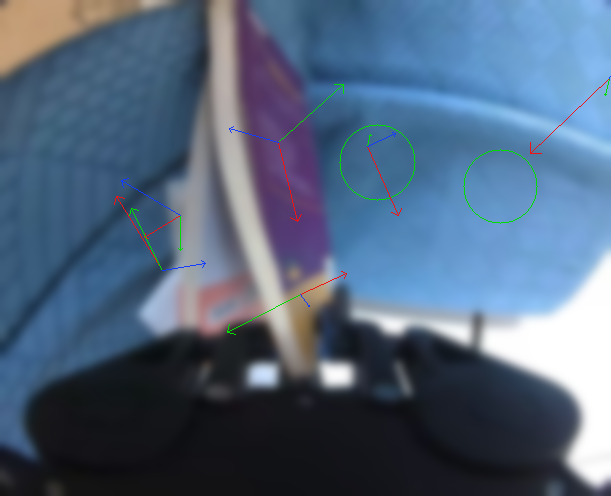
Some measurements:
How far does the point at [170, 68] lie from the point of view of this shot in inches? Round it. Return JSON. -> {"value_in": 4}
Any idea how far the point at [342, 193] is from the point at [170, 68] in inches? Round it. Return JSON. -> {"value_in": 11}
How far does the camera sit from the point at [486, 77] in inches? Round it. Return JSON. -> {"value_in": 9}
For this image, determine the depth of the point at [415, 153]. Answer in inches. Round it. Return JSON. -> {"value_in": 12}
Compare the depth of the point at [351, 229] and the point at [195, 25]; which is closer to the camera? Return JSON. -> {"value": "point at [195, 25]"}
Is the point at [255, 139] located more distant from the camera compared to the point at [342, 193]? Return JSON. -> {"value": false}
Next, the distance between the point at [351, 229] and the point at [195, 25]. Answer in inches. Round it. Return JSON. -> {"value_in": 13}
